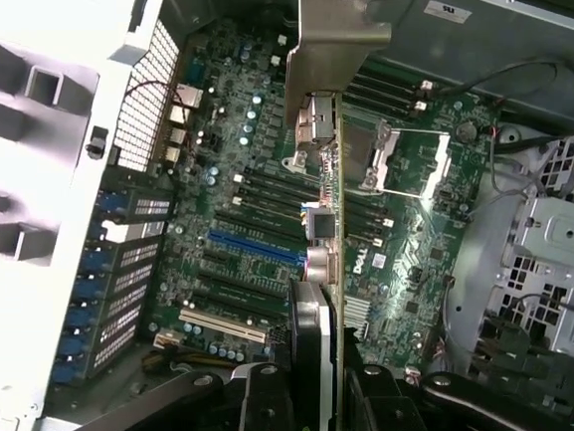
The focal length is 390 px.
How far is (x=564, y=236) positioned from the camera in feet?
1.022

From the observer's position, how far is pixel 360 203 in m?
0.384

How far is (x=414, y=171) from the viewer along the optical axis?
1.271 ft

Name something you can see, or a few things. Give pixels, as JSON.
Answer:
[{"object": "gpu", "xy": [316, 72]}]

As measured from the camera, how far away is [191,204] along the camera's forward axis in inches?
15.17

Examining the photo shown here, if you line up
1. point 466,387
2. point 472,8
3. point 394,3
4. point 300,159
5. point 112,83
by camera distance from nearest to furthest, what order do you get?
point 466,387 → point 112,83 → point 472,8 → point 394,3 → point 300,159

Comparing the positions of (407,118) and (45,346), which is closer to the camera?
(45,346)

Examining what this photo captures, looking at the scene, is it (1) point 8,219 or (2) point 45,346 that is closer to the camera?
(2) point 45,346

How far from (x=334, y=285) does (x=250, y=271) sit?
10.35 inches

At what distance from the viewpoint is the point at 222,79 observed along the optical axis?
384mm

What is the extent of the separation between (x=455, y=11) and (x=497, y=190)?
17.3 cm

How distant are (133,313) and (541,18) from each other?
38.3 cm

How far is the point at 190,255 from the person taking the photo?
38.6 cm

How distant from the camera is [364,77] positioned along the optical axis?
0.383 meters

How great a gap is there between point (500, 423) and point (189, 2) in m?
0.311

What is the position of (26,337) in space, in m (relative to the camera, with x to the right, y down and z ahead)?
(-0.272, 0.128, 0.403)

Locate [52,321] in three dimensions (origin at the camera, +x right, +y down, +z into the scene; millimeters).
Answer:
(-142, 64, 235)

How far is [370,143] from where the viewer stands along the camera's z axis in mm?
383
